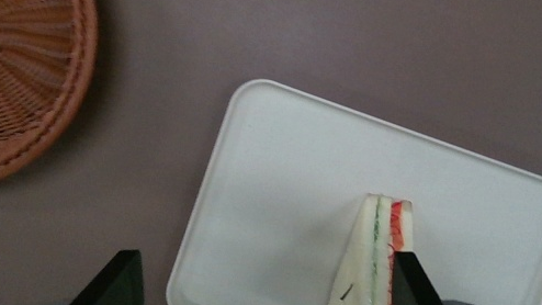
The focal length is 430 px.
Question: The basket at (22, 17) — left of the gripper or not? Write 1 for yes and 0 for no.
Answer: 1

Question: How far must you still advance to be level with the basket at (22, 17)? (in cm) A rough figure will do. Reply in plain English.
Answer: To be level with the basket at (22, 17), the gripper must still advance 27cm.

